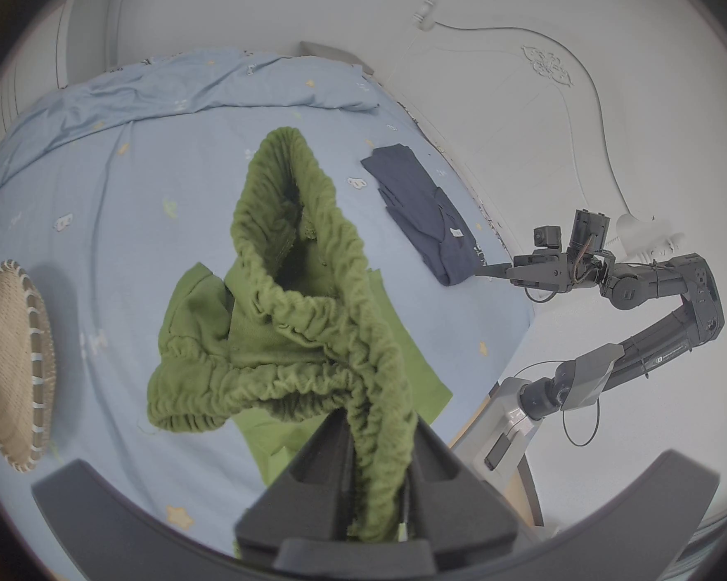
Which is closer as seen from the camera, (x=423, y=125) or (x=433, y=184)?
(x=433, y=184)

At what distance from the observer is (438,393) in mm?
343

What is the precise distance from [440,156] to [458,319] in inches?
26.99

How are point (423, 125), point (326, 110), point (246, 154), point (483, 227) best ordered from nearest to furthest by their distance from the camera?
point (246, 154)
point (326, 110)
point (483, 227)
point (423, 125)

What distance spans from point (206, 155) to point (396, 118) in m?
0.736

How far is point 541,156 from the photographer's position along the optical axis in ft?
1.671

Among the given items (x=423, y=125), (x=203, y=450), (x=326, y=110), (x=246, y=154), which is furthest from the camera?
(x=423, y=125)

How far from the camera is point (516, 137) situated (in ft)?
1.787

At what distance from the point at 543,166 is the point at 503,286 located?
450 mm

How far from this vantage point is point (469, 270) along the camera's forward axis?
49.1cm

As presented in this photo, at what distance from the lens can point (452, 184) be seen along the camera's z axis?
27.05 inches

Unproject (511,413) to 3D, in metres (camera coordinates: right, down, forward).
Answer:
(0.321, 0.271, 0.366)

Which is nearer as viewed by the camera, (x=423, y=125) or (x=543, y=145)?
(x=543, y=145)

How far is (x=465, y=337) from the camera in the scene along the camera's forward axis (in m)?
0.429

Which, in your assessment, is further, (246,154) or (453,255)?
(453,255)

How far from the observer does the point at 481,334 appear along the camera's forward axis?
0.456m

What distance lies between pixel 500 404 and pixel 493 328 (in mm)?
187

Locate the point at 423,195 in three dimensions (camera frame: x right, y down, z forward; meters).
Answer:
(0.160, -0.256, 0.534)

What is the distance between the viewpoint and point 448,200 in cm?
58.2

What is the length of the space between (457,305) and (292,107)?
2.310 ft

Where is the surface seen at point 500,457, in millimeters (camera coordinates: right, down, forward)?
(263, 328, 302)

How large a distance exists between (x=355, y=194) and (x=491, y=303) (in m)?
0.444

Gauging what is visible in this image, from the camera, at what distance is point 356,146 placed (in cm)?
52.3
